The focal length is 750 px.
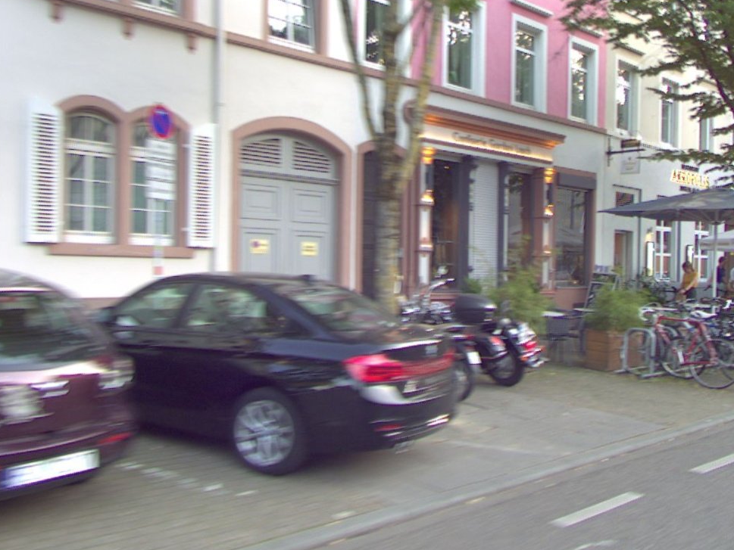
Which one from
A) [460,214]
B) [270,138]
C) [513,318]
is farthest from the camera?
[460,214]

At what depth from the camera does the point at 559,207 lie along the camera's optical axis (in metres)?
19.8

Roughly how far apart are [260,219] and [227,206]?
0.86 m

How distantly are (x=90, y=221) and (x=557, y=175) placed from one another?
433 inches

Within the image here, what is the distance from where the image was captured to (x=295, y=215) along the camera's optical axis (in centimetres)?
1290

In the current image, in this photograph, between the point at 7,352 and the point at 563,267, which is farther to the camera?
the point at 563,267

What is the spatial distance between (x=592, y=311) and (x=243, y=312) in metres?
6.79

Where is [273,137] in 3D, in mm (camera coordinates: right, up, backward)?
(-1581, 2246, -12646)

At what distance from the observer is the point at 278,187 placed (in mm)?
12676

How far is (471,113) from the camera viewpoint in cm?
1497

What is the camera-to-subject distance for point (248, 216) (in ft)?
40.2

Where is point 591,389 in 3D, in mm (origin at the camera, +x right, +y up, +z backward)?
(2783, -1365, -9489)

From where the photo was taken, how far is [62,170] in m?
9.94

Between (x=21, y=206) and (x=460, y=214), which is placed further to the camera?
(x=460, y=214)

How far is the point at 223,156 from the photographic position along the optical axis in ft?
38.3

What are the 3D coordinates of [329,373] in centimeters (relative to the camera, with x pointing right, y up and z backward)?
(-28, -69, -546)

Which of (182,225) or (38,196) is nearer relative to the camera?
(38,196)

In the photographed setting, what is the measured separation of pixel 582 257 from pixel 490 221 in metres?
4.15

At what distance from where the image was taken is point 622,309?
11.1 metres

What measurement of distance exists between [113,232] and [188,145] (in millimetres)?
1710

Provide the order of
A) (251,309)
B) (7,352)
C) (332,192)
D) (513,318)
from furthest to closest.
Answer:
(332,192) → (513,318) → (251,309) → (7,352)

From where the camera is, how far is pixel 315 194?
13.3 metres

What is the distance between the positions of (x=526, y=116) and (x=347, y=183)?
18.3 ft
